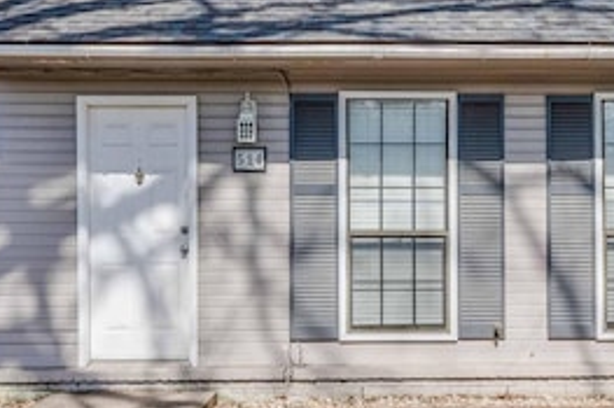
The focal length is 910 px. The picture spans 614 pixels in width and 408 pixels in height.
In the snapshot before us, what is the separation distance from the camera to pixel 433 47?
630 centimetres

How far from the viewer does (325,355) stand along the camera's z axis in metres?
6.79

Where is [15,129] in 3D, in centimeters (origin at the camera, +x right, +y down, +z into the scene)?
(-214, -55, 691)

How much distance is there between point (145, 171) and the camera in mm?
6905

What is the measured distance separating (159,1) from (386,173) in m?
2.17

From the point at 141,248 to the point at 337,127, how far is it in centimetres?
173

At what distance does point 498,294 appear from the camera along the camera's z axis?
672 centimetres

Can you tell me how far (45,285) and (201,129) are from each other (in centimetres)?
164

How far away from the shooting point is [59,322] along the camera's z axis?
6887 millimetres

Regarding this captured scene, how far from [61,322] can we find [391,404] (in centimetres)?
251

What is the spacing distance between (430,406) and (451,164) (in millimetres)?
1806

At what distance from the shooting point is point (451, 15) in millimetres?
6682

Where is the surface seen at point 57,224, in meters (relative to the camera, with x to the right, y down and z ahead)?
(-1.83, 0.16, 6.89)

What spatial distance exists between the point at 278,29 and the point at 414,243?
1.88 m

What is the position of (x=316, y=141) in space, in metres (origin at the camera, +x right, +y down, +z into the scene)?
(0.08, -0.47, 6.80)

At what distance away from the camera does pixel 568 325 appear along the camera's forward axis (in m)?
6.70

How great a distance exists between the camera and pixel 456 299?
674cm

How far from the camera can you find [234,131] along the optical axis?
683cm
